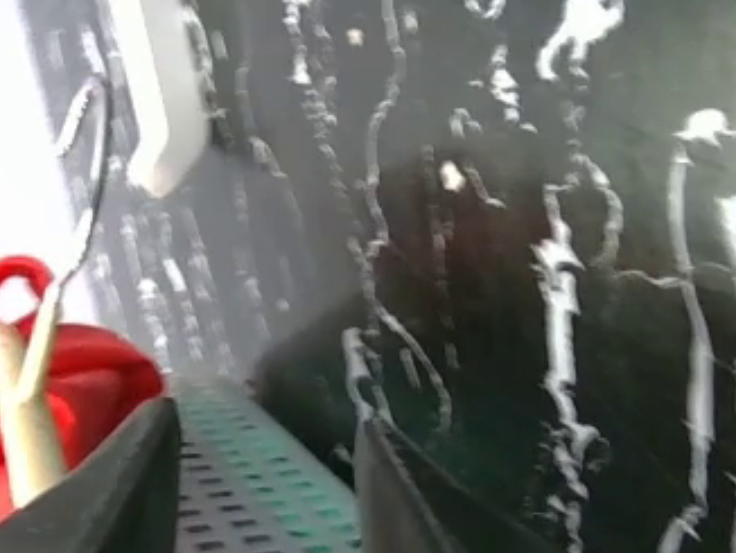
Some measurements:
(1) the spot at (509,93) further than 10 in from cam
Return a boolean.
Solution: false
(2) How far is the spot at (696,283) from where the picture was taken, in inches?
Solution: It's about 5.8 in away.
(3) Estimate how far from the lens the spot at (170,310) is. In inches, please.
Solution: I'd say 19.4 in.
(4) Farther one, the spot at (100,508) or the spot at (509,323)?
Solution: The spot at (509,323).
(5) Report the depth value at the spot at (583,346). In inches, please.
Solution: Depth: 7.0 in.
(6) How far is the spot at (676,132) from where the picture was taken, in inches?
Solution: 5.6 in.
